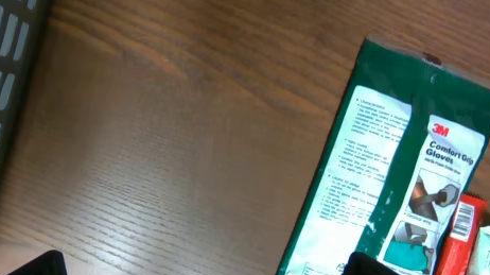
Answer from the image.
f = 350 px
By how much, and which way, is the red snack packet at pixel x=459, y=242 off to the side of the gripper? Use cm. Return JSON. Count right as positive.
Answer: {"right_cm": 22.9}
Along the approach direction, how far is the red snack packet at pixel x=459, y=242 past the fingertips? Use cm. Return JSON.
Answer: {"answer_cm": 16.4}
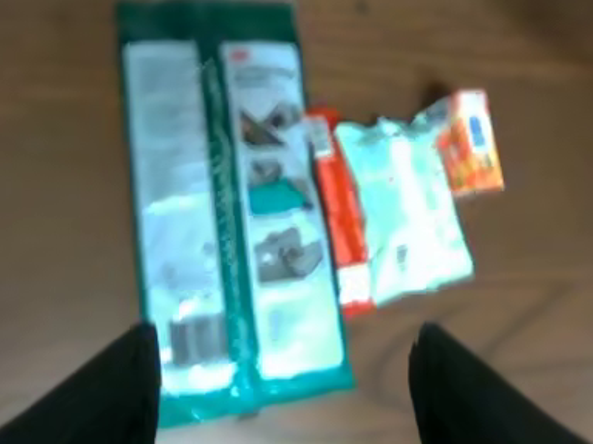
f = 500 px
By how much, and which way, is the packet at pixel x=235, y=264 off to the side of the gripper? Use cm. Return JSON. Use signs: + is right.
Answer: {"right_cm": -3.1}
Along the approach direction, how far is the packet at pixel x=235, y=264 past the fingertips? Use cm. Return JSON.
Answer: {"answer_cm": 20.9}
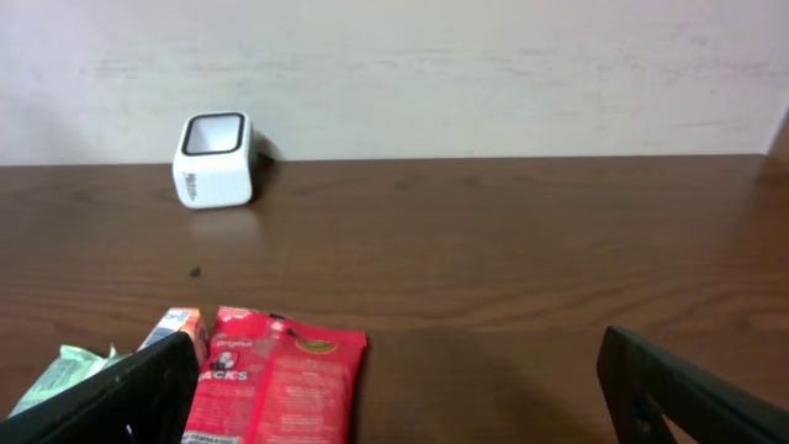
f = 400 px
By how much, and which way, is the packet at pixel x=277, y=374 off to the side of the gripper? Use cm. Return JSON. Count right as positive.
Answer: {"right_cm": -6.9}
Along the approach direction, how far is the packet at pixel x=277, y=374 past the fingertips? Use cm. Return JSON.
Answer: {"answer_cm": 10.9}
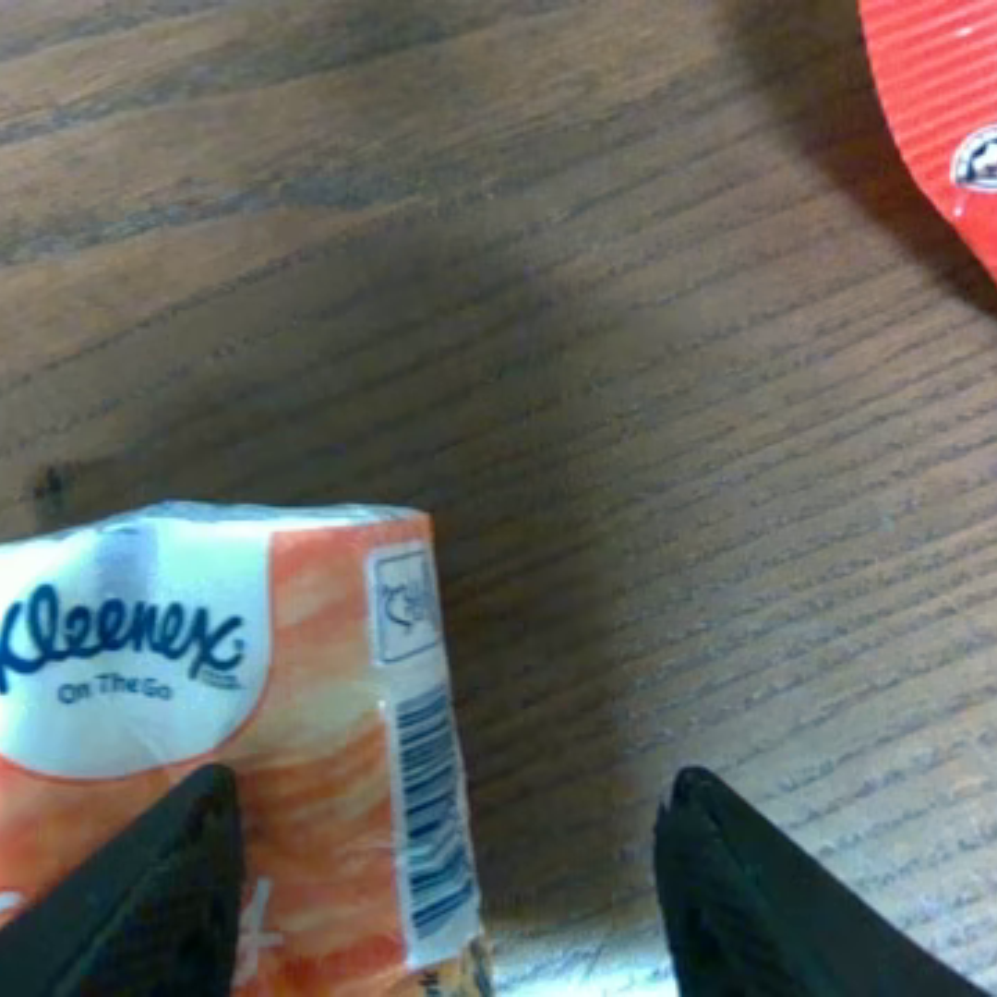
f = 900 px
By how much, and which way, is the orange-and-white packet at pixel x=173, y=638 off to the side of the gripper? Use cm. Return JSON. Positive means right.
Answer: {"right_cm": -2.6}
